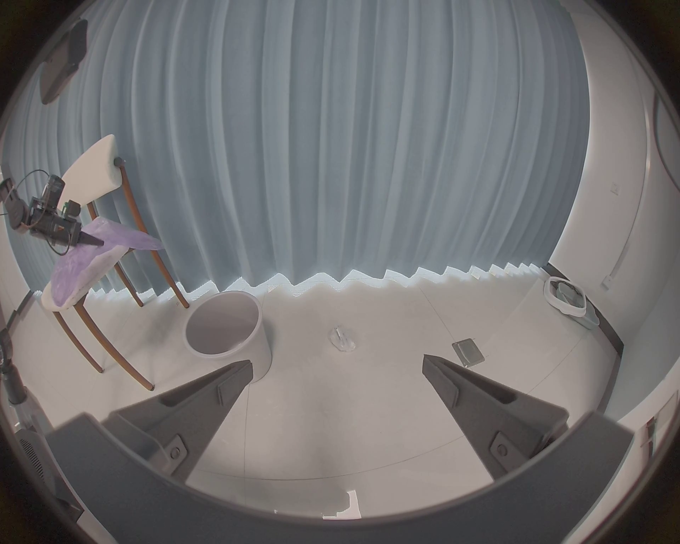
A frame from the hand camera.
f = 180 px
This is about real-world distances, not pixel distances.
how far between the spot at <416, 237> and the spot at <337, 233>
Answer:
0.360 meters.
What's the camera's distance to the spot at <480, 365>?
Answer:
0.516 meters.
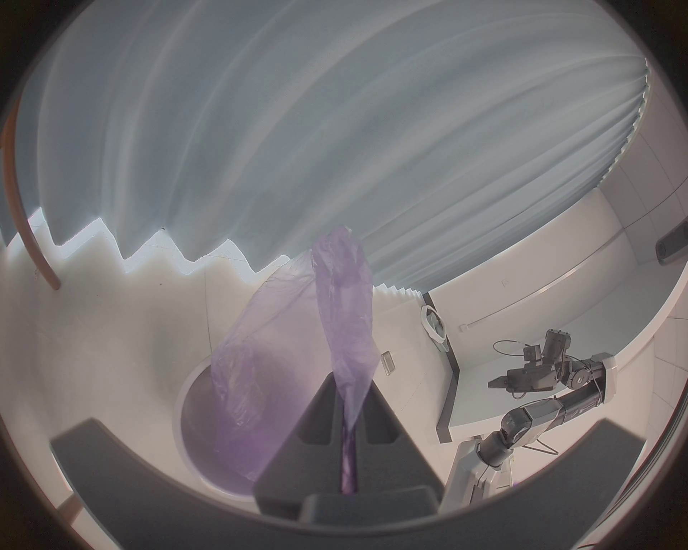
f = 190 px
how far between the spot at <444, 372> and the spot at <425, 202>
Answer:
1.663 meters.
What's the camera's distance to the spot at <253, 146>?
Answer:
0.211 meters.
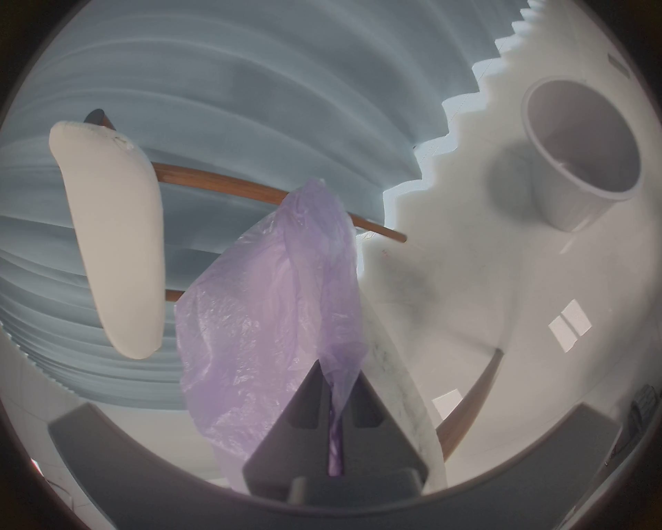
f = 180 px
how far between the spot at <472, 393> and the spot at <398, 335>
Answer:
0.324 meters.
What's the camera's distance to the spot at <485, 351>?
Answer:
0.301 meters.
